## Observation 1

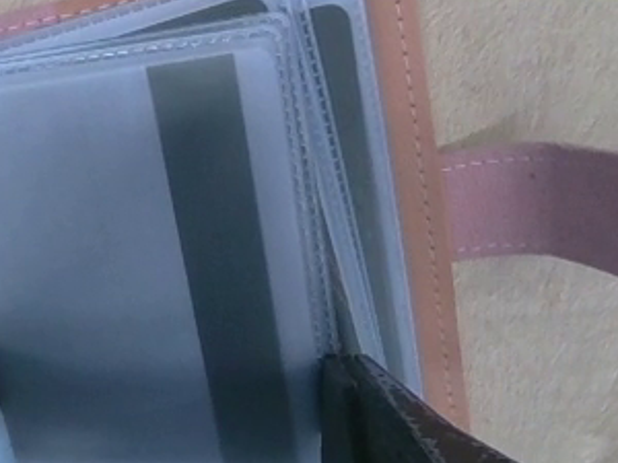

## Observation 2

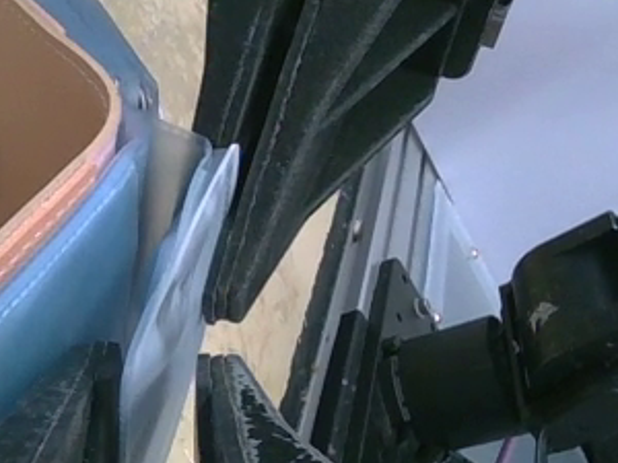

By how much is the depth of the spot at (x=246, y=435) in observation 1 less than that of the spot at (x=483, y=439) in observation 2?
30 centimeters
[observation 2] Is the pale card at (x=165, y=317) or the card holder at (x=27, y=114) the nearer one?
The pale card
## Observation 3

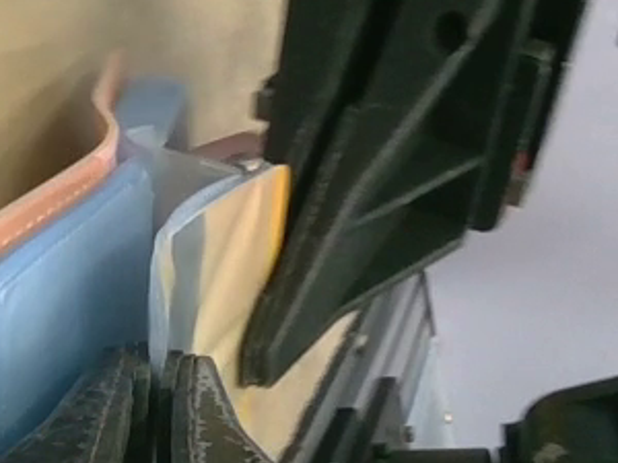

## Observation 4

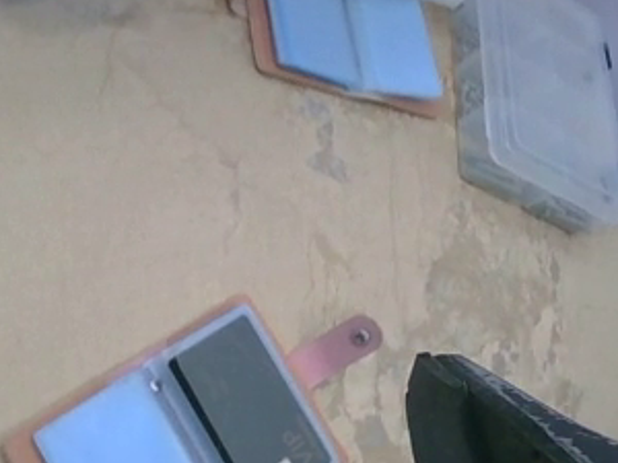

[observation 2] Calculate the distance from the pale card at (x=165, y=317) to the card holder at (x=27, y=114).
6 centimeters
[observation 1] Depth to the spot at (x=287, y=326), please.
15 centimeters
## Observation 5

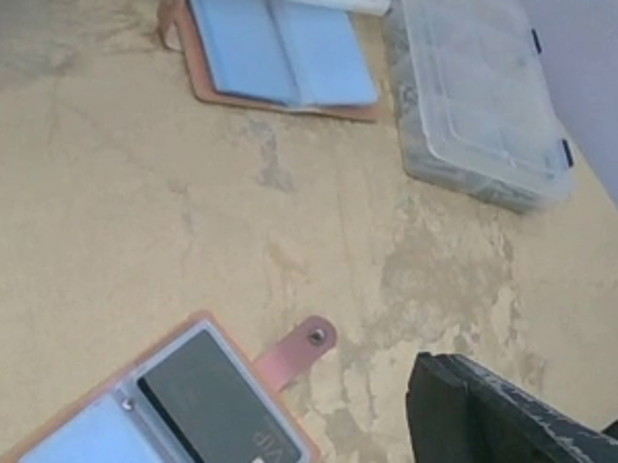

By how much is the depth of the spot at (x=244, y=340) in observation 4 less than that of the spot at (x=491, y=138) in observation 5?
24 centimeters
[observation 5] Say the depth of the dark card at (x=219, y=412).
46 centimeters
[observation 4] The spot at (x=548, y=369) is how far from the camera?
61 centimeters
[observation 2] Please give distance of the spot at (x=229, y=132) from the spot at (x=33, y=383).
6 centimeters
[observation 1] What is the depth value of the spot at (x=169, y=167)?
14 centimeters
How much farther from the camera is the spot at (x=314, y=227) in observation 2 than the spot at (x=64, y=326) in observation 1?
35 centimeters
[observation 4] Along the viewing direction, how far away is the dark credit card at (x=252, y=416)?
43 centimeters
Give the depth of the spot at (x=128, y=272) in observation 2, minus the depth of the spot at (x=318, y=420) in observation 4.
-31 centimeters
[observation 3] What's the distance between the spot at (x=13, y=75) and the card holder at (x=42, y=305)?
10 centimeters
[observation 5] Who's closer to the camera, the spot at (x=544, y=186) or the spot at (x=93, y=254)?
The spot at (x=93, y=254)
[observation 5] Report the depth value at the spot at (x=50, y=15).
54 centimeters
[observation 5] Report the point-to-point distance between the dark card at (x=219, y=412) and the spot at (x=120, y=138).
18 centimeters
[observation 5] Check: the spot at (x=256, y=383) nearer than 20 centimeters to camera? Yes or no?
No
